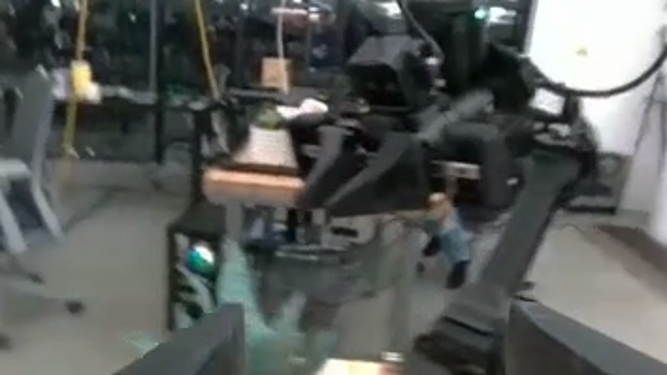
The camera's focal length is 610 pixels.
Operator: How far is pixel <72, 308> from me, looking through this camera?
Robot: 270.3 centimeters
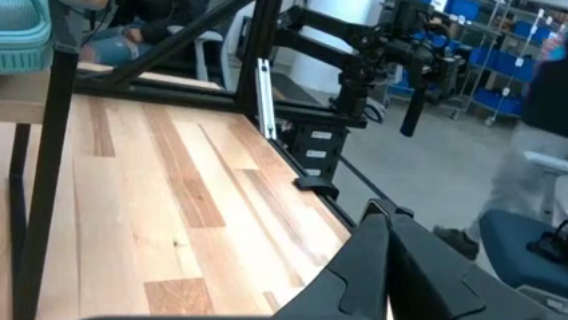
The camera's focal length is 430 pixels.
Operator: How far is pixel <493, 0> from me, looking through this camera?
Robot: 482.9 centimeters
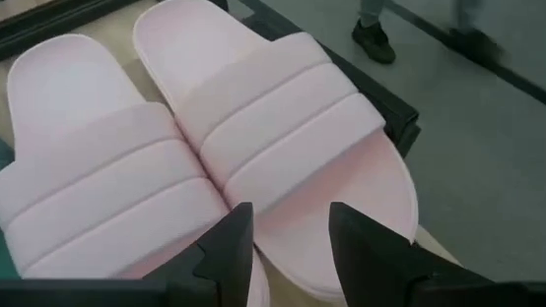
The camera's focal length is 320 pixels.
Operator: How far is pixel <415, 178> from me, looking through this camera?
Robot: 126.4 centimeters
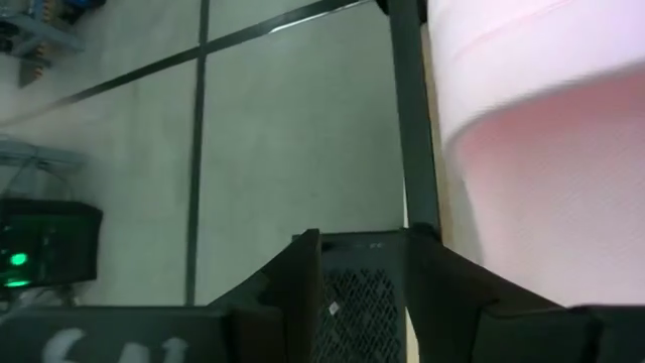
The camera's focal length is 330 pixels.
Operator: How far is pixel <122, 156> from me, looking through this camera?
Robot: 204.3 centimeters
